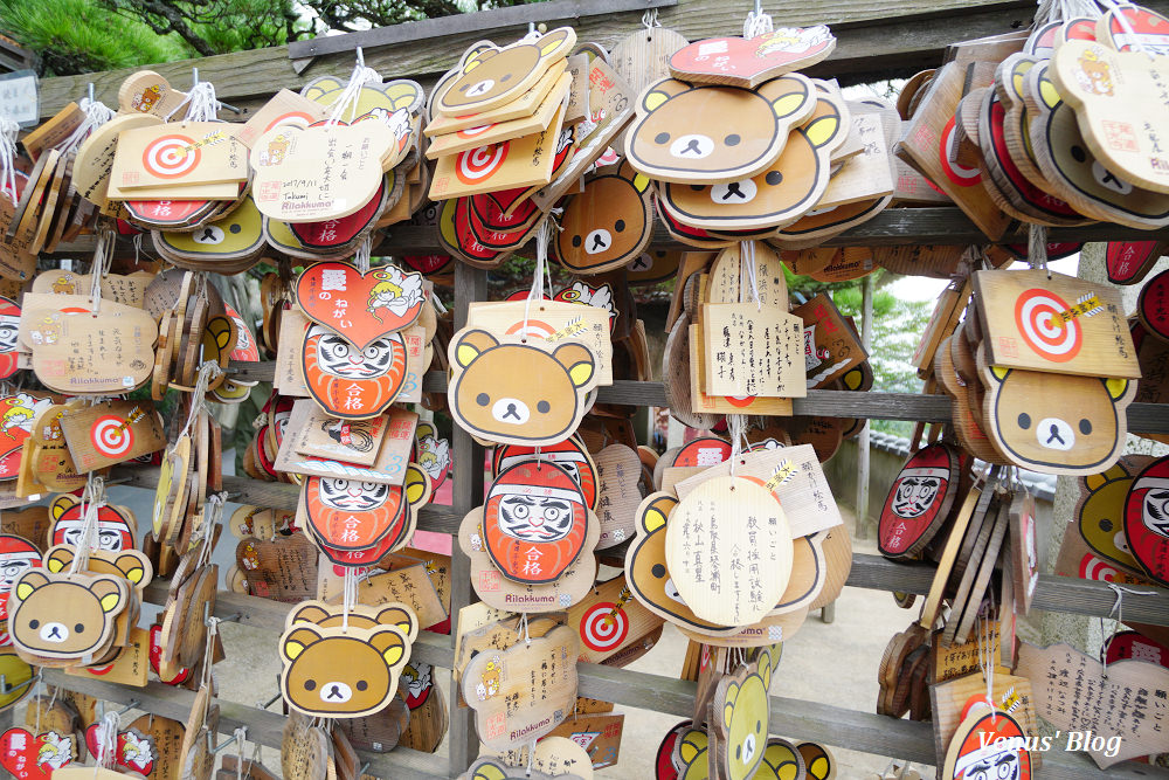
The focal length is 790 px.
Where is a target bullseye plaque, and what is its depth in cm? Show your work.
Location: (1055, 324)
Opposite edges: (977, 299), (1134, 350)
Apparent span = sqrt((1134 - 977)^2 + (350 - 299)^2) = 165 px
Real span: about 9.6 cm
Depth = focal length * real span / apparent span = 790 * 9.6 / 165 = 46.0 cm
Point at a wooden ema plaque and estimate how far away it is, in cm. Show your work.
Location: (940, 139)
Opposite edges: (938, 71), (987, 235)
Apparent span = sqrt((987 - 938)^2 + (235 - 71)^2) = 171 px
Real span: about 10.4 cm
Depth = focal length * real span / apparent span = 790 * 10.4 / 171 = 48.0 cm
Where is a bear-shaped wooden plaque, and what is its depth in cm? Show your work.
Location: (717, 132)
Opposite edges: (625, 146), (815, 107)
Apparent span = sqrt((815 - 625)^2 + (146 - 107)^2) = 194 px
Real span: about 11.4 cm
Depth = focal length * real span / apparent span = 790 * 11.4 / 194 = 46.4 cm
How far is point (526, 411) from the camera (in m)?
0.53
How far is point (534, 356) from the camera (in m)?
0.53
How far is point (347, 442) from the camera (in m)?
0.60
